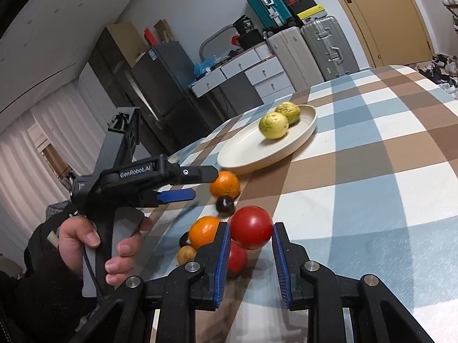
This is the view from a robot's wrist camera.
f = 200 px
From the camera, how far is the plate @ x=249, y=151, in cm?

~37.8 cm

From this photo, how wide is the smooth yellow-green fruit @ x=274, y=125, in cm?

~4.8 cm

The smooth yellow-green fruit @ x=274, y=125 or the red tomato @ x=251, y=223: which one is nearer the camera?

The red tomato

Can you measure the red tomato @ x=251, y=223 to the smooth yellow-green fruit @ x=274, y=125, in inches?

~9.4 in

